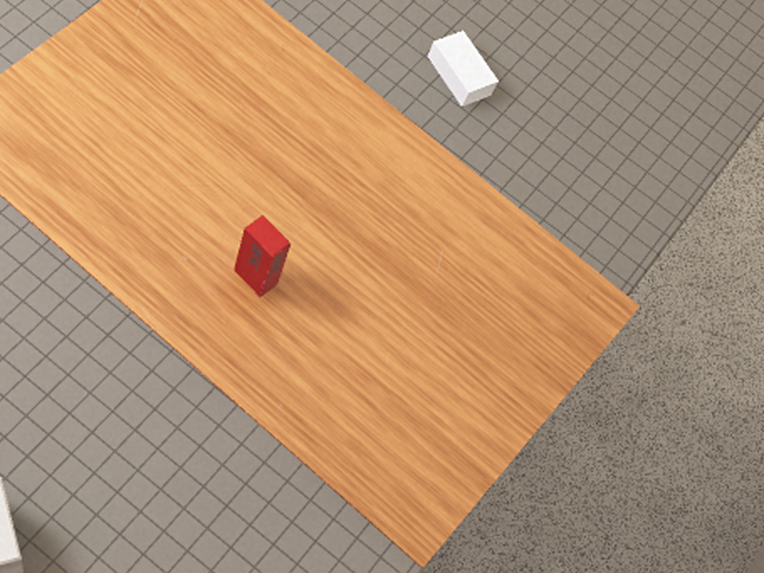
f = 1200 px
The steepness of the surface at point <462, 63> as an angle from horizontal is 1°.
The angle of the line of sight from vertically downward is 31°.
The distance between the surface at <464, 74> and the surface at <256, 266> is 214 millimeters.
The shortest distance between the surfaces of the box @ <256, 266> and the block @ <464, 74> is 190 millimeters.
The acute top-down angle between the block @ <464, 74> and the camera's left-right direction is 59°.
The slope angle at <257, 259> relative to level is 90°.
